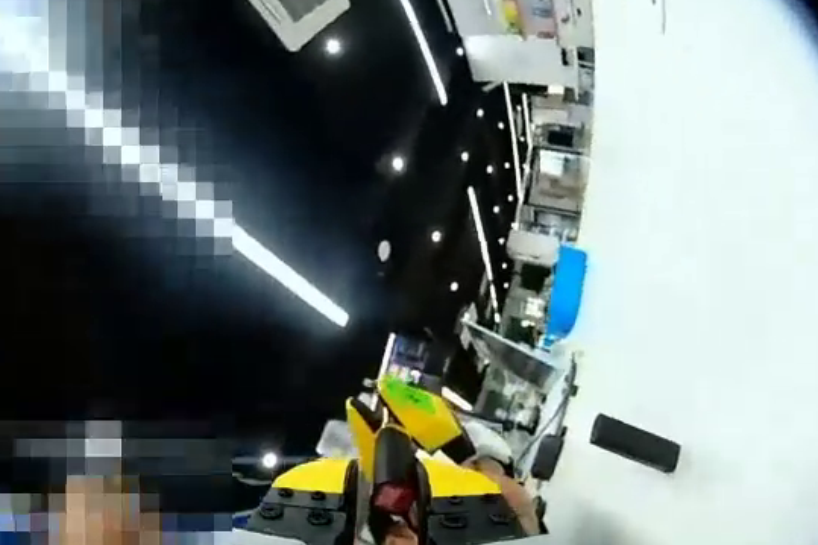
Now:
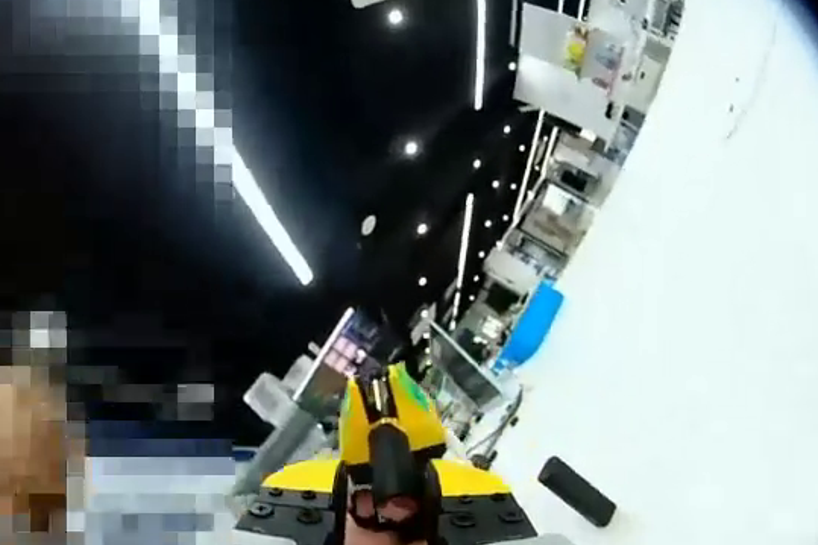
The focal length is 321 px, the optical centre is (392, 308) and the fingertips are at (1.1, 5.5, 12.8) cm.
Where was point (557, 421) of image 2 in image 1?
[615, 379]
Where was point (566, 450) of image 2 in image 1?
[625, 403]
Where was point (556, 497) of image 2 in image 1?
[611, 453]
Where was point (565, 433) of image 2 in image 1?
[620, 387]
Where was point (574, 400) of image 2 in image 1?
[622, 351]
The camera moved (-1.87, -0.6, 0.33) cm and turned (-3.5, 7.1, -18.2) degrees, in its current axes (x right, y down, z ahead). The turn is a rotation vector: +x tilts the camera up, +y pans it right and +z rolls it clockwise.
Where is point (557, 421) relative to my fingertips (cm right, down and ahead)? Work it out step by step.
In image 1: (615, 379)
Lens distortion: too large to triangulate
Depth by eye: about 31.4 cm
Right of the camera: about 18.9 cm
Down from the camera: about 12.8 cm
Offset = (right, down, depth) - fingertips = (18.9, 12.8, 31.4) - (1.1, 5.5, 12.8) = (17.8, 7.3, 18.6) cm
Would the fingertips close on that exact spot? no
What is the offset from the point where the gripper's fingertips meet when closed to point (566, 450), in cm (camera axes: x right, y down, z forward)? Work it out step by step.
In image 1: (625, 403)
Lens distortion: too large to triangulate
Depth by eye: about 24.0 cm
Right of the camera: about 15.9 cm
Down from the camera: about 12.9 cm
Offset = (right, down, depth) - fingertips = (15.9, 12.9, 24.0) - (1.1, 5.5, 12.8) = (14.8, 7.4, 11.2) cm
Would the fingertips close on that exact spot? no
